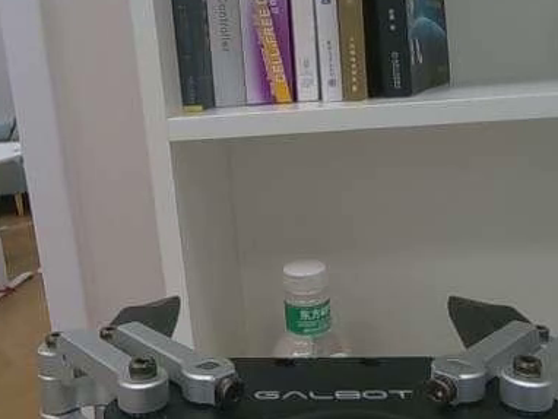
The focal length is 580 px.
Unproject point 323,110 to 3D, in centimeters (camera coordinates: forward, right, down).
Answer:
(43.1, 3.4, -7.5)

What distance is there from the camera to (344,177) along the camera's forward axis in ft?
2.26

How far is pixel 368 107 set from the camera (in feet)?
1.40

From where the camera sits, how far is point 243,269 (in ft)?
2.39

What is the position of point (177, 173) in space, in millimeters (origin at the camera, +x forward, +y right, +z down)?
(468, -82, -30)

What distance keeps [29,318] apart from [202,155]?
2.56 m

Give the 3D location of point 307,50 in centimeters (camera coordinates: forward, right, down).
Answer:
(48.2, 2.4, -13.5)

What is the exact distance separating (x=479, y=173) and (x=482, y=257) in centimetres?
10.5

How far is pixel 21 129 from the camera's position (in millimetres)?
630

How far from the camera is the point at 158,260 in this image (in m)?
0.75

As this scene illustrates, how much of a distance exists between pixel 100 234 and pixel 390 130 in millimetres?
389

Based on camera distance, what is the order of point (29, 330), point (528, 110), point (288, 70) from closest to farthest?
1. point (528, 110)
2. point (288, 70)
3. point (29, 330)

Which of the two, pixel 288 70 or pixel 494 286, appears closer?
pixel 288 70

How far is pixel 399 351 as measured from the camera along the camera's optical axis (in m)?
0.74

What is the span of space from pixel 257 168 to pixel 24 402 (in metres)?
1.82

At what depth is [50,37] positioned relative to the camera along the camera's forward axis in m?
0.68

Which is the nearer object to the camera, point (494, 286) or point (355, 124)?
point (355, 124)

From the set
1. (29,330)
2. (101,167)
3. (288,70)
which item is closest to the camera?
(288,70)

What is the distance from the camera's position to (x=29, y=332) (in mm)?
2636

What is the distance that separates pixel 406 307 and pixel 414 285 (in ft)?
0.10

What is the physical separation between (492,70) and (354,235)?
25.0cm

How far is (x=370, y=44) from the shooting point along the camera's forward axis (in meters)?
0.47
